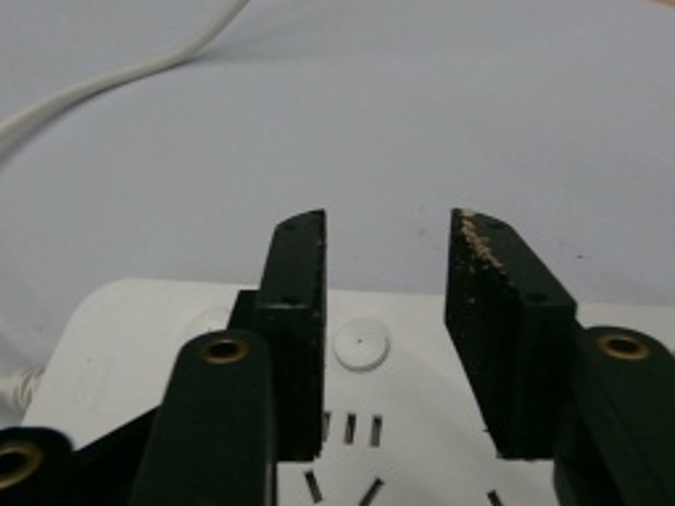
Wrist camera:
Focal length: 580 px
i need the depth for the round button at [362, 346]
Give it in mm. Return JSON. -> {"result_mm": 151}
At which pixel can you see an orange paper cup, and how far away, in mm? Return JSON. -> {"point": null, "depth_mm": null}
